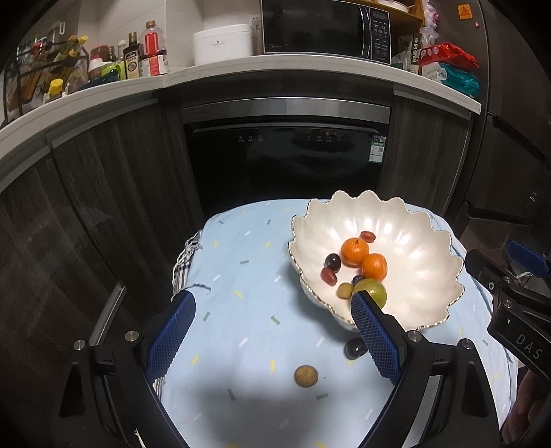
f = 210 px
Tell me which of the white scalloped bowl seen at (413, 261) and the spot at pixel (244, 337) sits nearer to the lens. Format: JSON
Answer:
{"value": "spot at pixel (244, 337)"}
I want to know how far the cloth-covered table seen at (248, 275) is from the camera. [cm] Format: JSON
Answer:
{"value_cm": 32.1}
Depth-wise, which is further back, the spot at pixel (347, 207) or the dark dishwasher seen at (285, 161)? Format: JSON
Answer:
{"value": "dark dishwasher seen at (285, 161)"}
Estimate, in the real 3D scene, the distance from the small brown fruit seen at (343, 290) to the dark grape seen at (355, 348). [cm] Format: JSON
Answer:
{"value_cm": 8.4}
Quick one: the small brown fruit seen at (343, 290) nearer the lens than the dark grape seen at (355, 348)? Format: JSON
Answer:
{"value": false}
